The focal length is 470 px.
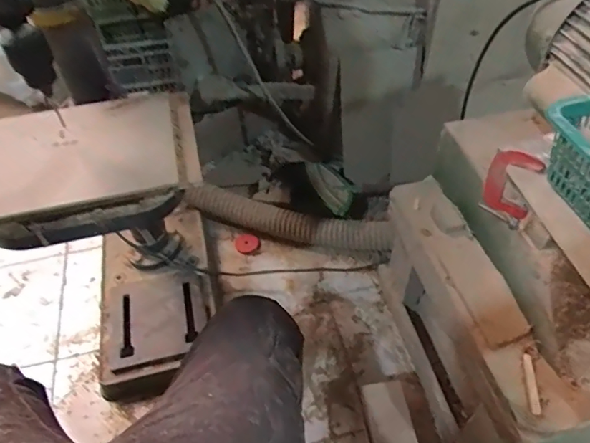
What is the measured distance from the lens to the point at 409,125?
46.92 inches

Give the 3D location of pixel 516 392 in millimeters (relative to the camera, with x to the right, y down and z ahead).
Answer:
(278, 214, 596)

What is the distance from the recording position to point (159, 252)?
3.634ft

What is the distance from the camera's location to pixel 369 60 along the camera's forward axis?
3.876 ft

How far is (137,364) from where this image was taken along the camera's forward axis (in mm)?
944

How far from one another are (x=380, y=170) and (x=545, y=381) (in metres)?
0.712

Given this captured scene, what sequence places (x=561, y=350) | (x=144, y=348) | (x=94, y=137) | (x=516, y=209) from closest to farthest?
(x=516, y=209)
(x=561, y=350)
(x=94, y=137)
(x=144, y=348)

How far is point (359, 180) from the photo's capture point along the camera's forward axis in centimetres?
126.4

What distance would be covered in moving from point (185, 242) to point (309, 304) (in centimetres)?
32.9

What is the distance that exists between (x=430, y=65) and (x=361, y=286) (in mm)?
565

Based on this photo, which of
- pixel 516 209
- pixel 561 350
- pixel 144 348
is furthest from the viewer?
pixel 144 348

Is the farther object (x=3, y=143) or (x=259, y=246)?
(x=259, y=246)

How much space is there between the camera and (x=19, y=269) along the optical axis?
1.170 m

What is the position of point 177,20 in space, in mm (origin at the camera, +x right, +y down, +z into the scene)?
(-262, -449, 1061)

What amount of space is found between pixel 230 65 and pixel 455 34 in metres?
0.552

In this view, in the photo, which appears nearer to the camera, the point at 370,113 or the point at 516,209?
the point at 516,209

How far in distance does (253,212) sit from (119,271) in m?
0.351

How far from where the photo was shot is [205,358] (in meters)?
0.599

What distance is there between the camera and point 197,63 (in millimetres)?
1156

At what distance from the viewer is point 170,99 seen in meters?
0.703

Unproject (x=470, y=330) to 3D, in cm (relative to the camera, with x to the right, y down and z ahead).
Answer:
(24.3, 15.1, 65.8)

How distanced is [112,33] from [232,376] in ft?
3.137

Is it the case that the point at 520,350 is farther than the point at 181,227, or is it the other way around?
the point at 181,227
